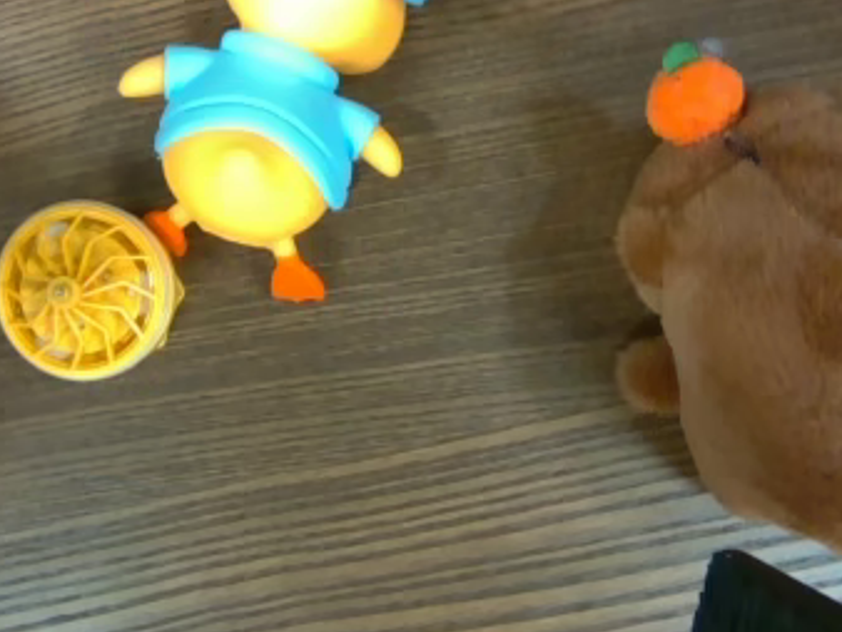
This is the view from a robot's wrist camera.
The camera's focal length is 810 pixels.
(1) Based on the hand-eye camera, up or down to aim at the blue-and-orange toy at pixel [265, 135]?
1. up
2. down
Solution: 1. up
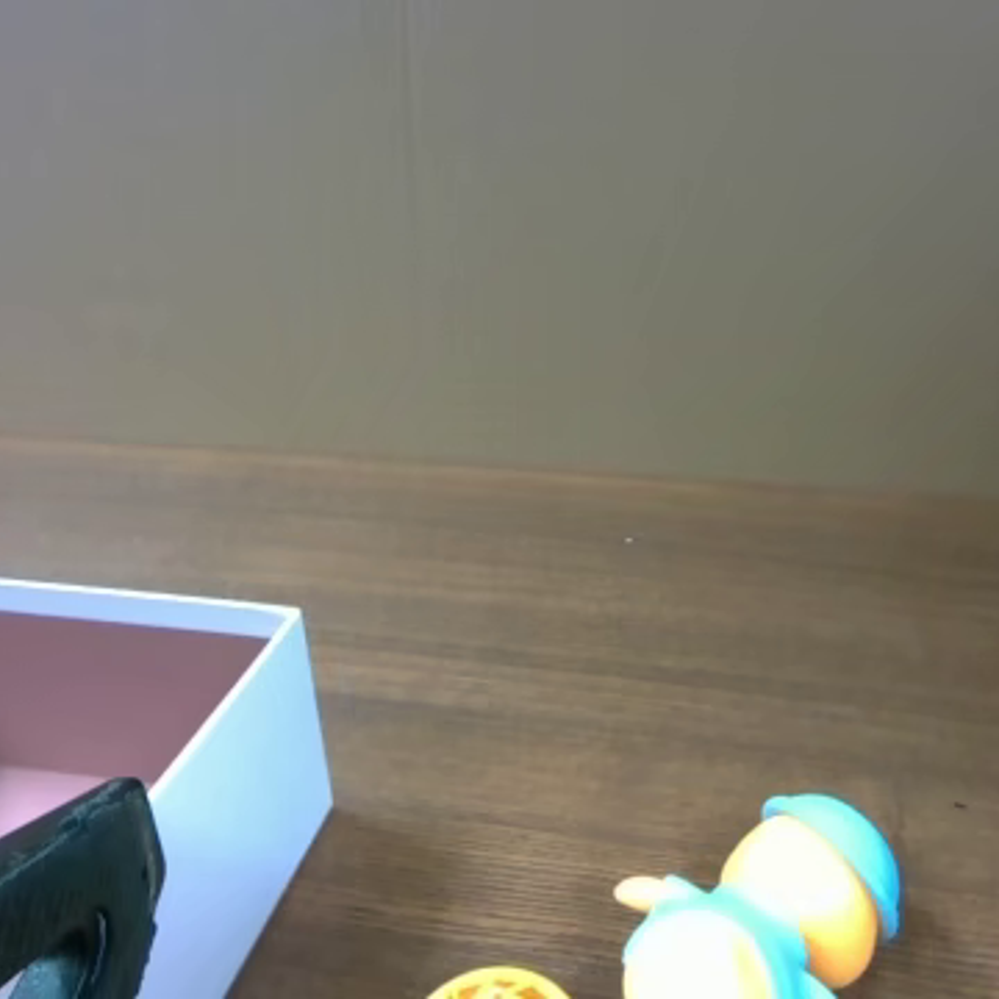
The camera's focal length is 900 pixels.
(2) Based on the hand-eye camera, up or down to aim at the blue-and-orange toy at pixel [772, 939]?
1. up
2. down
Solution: 2. down
